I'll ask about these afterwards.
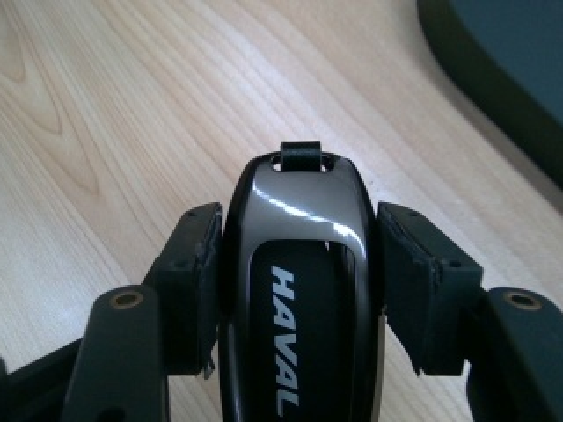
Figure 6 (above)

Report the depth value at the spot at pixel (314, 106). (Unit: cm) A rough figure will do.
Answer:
18 centimeters
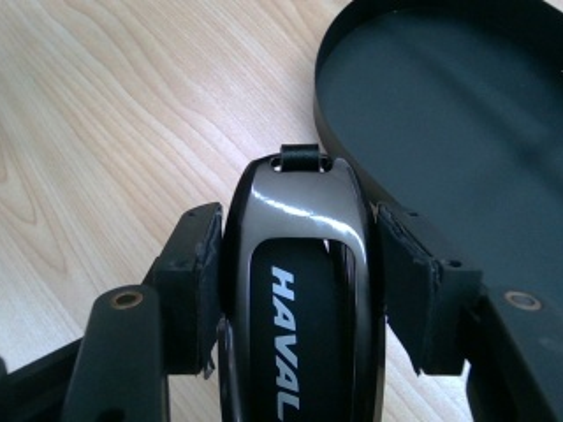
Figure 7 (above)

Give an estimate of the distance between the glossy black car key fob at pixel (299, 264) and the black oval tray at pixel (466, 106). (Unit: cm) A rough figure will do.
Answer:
21 centimeters
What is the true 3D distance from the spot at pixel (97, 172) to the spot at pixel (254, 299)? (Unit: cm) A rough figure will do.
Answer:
20 centimeters
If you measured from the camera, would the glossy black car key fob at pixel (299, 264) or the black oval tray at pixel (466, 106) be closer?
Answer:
the glossy black car key fob
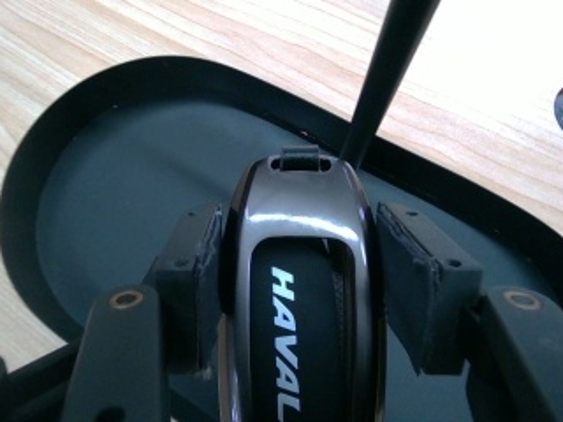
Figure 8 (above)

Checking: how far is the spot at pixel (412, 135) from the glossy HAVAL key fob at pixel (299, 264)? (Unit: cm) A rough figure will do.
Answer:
16 centimeters
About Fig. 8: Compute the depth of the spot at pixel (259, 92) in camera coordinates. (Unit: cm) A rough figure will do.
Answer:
21 centimeters
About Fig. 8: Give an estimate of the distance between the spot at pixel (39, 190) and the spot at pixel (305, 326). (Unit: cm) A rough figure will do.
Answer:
19 centimeters
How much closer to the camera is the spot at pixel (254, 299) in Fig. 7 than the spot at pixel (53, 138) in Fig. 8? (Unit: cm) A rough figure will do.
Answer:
12 centimeters
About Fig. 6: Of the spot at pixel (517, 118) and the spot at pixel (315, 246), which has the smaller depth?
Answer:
the spot at pixel (315, 246)
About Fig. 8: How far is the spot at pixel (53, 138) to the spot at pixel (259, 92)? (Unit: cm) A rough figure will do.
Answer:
12 centimeters
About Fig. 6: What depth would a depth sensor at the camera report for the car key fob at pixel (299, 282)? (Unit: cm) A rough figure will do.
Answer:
8 centimeters
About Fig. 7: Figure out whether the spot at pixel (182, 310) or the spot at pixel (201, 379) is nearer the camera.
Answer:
the spot at pixel (182, 310)
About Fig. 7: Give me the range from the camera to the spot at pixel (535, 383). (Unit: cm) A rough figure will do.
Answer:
5 centimeters
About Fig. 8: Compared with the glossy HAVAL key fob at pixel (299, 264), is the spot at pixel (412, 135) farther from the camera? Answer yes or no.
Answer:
yes
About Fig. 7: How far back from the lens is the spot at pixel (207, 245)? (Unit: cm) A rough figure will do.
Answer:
8 centimeters
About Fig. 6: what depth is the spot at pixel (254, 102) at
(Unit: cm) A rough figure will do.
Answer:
19 centimeters
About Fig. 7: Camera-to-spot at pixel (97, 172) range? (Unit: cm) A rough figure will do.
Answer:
24 centimeters
